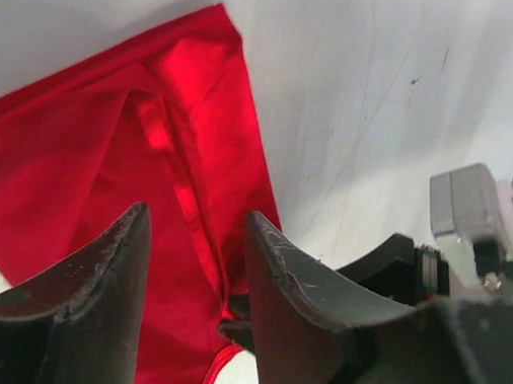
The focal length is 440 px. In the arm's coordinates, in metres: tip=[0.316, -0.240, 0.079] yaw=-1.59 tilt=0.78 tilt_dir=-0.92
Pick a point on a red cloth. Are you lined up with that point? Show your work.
Red cloth: at (130, 130)
Where the gripper would land if lowered straight down: (105, 157)
Gap right in the picture ≈ 0.014 m
Gap up in the picture ≈ 0.009 m
Picture right, in the arm's axes = (cos(yaw), sin(yaw)) = (cos(-1.59), sin(-1.59)) = (-0.019, -1.000)
Picture up, in the arm's axes = (-sin(yaw), cos(yaw)) = (1.000, -0.019)
Move = gap right × picture right + gap up × picture up = 0.014 × (-0.019, -1.000) + 0.009 × (1.000, -0.019) = (0.009, -0.014) m
New position = tip + move = (0.316, -0.240) + (0.009, -0.014) = (0.325, -0.254) m
Length of the move = √(0.009² + (-0.014)²) = 0.017 m
Lined up (within 0.02 m)? 0.017 < 0.02, so yes
